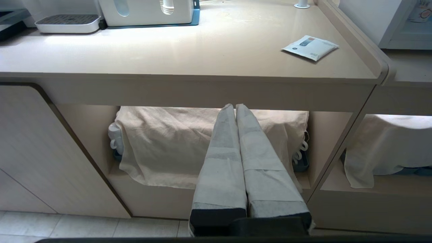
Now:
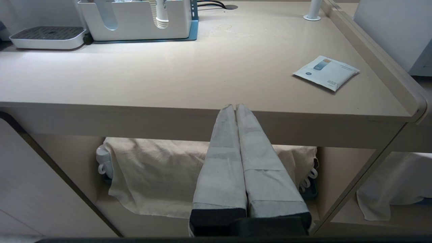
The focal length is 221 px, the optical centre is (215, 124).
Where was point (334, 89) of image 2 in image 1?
[316, 60]
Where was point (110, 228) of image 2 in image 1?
[119, 201]
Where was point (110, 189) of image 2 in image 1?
[120, 164]
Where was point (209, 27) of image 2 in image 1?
[209, 14]
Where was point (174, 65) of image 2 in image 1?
[180, 44]
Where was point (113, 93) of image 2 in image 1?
[129, 65]
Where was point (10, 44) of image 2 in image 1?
[35, 29]
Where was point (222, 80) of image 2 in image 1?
[221, 54]
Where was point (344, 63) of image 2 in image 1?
[326, 40]
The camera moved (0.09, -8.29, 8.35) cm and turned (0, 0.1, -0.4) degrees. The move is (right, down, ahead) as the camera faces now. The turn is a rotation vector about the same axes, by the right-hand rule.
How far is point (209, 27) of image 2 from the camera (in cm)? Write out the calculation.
In image 1: (209, 14)
Lens distortion: small
Without the rotation = (209, 14) rotated by (0, -0.1, 0.4) degrees = (209, 14)
Disparity in y = 14 - 27 = -13 px
Pixels from centre = 14 - 124 = -110 px
Depth = (focal length × move down - pixels from centre × move ahead) / disparity = (221 × (-8.29) - (-110) × 8.35) / (-13) = (-1832.09 - (-918.5)) / (-13) = -913.59 / (-13) = 70.3 cm
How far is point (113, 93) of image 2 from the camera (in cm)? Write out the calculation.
In image 1: (129, 65)
Lens distortion: small
Without the rotation = (129, 65) rotated by (0, -0.1, 0.4) degrees = (129, 64)
Disparity in y = 64 - 93 = -29 px
Pixels from centre = 64 - 124 = -60 px
Depth = (focal length × move down - pixels from centre × move ahead) / disparity = (221 × (-8.29) - (-60) × 8.35) / (-29) = (-1832.09 - (-501)) / (-29) = -1331.09 / (-29) = 45.9 cm
